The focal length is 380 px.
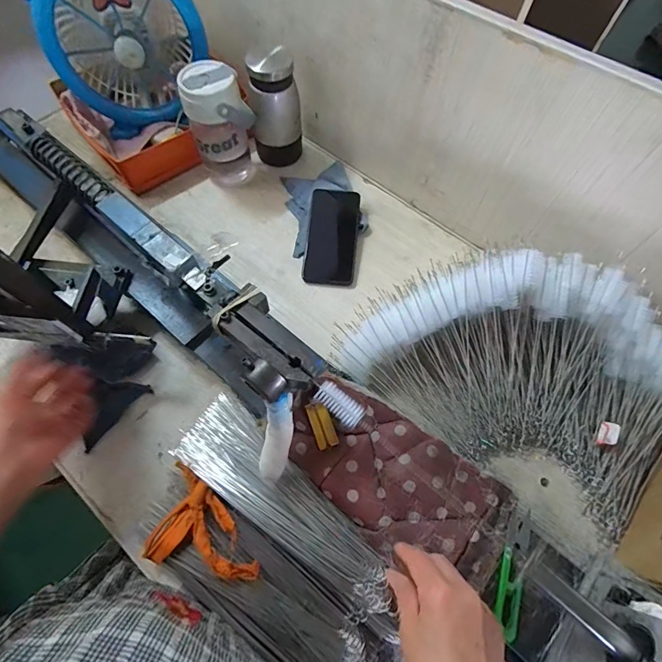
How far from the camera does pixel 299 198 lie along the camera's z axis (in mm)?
619

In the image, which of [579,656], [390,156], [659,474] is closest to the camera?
[579,656]

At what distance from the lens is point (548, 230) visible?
0.497m

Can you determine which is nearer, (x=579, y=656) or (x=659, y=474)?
(x=579, y=656)

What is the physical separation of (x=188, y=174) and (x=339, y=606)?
2.140 feet

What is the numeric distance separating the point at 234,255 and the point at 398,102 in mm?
320

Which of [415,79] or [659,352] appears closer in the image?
[659,352]

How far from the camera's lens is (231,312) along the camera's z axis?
1.159ft

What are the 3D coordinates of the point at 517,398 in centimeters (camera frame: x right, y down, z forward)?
(22.5, 8.1, 45.4)

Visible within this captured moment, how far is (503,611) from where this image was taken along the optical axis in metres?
0.351

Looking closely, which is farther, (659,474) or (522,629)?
(659,474)

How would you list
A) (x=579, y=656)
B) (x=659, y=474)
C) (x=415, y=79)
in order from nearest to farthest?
(x=579, y=656) < (x=659, y=474) < (x=415, y=79)

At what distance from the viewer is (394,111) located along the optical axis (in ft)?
1.771

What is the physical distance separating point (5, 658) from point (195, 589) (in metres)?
0.212

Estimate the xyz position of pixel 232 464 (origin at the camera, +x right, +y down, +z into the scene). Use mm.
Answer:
(-115, 154, 437)

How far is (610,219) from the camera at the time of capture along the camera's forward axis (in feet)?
1.437

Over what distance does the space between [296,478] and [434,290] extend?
26.4 cm

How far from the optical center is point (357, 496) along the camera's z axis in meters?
0.385

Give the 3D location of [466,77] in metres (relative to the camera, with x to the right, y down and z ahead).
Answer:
(0.160, -0.299, 0.444)

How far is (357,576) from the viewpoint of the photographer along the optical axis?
35.9 centimetres

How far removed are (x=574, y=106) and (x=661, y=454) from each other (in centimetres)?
39.9

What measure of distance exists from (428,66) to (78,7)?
22.49 inches

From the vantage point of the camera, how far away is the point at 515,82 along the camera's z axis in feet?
1.346
